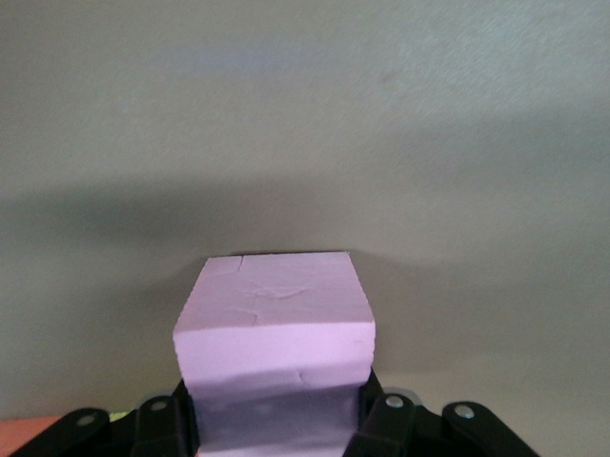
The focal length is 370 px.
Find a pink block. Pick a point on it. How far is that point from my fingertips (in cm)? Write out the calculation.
Where the fingertips would meet: at (283, 364), depth ≈ 16.4 cm
Pink block: at (274, 332), depth ≈ 11.1 cm
Forward = object depth - fingertip depth = 11.1 - 16.4 = -5.3 cm
Right of the fingertips ≈ 0.1 cm
Down from the fingertips ≈ -2.9 cm
Distance = √(forward² + right² + down²) = √((-5.3)² + 0.1² + (-2.9)²) = 6.0 cm
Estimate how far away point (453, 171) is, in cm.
16.6
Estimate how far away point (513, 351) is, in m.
0.19
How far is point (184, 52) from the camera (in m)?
0.16
